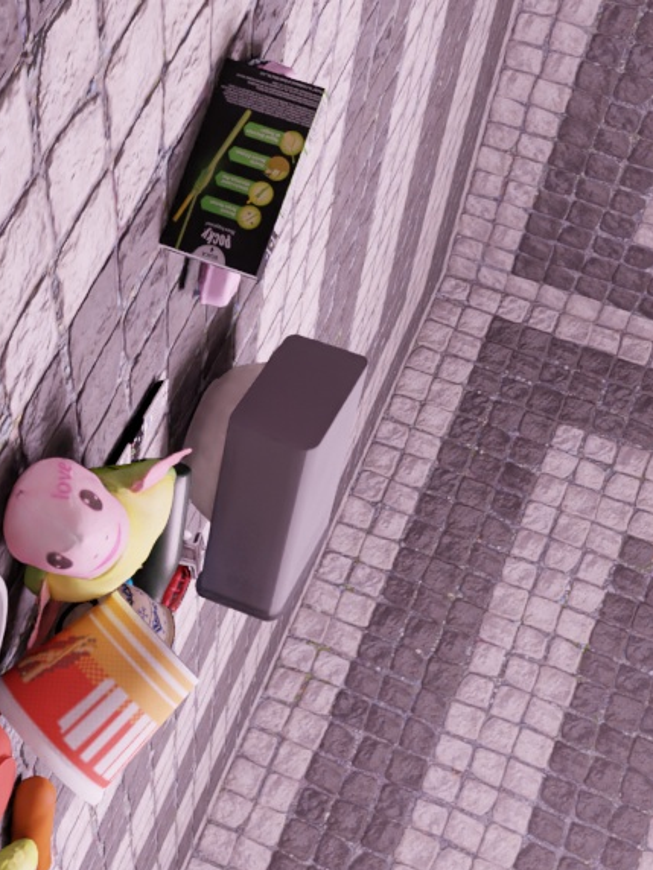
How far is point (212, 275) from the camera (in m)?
1.14
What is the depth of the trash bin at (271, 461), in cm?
140.7
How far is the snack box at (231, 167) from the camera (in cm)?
106.6
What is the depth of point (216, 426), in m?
1.44
